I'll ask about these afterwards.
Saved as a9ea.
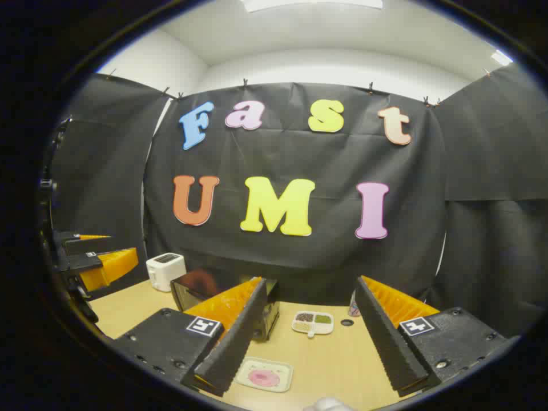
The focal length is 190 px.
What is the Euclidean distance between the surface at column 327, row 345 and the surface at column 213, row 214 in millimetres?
871mm
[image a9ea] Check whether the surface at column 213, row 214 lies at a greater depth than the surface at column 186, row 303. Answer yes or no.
Yes
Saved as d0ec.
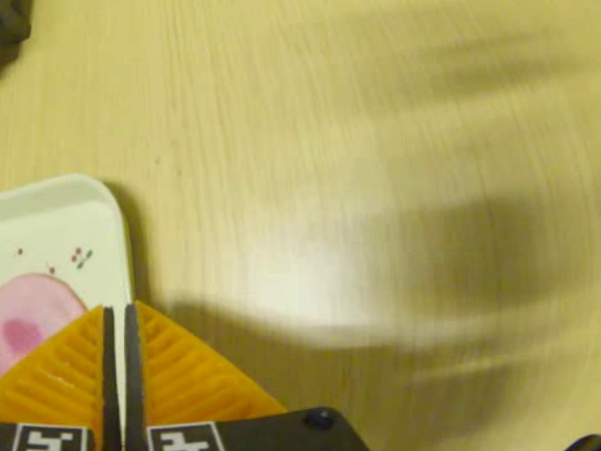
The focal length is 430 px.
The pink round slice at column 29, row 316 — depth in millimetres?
161mm
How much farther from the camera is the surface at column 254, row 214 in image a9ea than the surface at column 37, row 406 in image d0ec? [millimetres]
846mm
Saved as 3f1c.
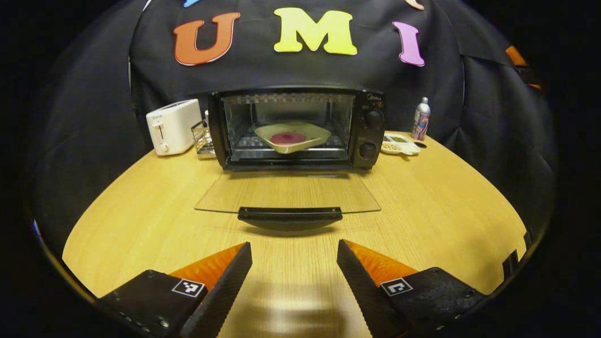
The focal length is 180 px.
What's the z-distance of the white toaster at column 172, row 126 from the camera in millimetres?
383mm
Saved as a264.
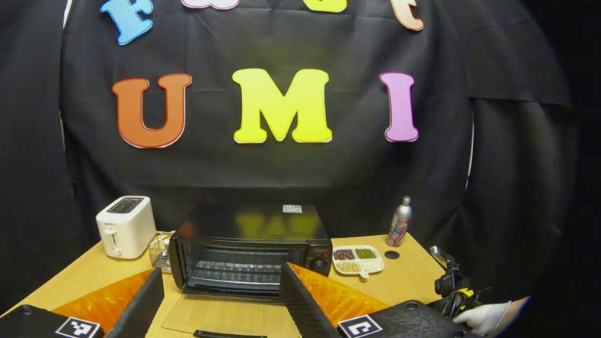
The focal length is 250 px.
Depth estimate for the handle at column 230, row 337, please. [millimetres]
328mm
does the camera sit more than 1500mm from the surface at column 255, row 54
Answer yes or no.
No
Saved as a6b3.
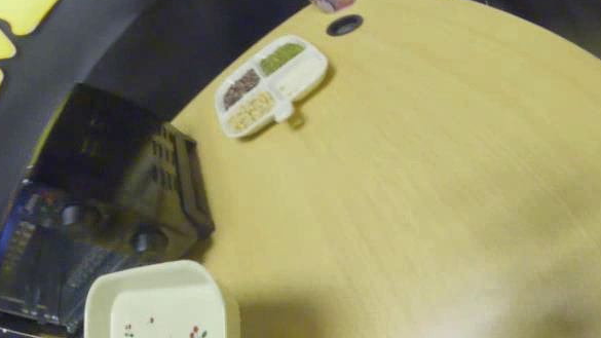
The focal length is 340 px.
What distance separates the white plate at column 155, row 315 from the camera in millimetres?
167mm
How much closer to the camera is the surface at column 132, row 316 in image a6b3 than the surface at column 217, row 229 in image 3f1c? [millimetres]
53mm
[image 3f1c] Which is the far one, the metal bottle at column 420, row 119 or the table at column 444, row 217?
The metal bottle
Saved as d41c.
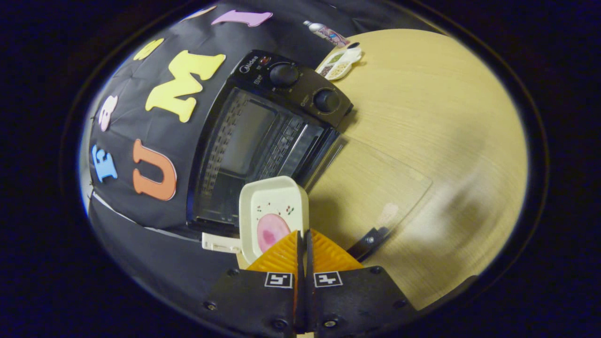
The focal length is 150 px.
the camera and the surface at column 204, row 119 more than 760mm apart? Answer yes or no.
No
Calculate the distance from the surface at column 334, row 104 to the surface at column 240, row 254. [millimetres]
637mm
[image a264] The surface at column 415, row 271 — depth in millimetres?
585mm
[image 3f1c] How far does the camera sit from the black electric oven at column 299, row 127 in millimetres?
410mm
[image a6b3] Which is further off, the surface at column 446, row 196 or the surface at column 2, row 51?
The surface at column 2, row 51
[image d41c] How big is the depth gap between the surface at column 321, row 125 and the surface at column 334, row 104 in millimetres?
35mm
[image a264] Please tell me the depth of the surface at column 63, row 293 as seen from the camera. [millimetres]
282mm
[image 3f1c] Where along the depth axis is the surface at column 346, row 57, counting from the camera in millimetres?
560mm
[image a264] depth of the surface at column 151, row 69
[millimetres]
680mm
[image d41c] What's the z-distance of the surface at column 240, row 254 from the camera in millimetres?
487mm
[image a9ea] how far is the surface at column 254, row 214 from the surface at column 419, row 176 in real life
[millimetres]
919mm
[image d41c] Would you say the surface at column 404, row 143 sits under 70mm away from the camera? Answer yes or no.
No
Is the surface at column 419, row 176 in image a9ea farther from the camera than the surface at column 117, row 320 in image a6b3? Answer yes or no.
Yes
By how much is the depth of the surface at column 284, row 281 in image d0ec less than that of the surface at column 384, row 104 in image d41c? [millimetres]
28mm
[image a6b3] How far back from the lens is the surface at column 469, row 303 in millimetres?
154mm
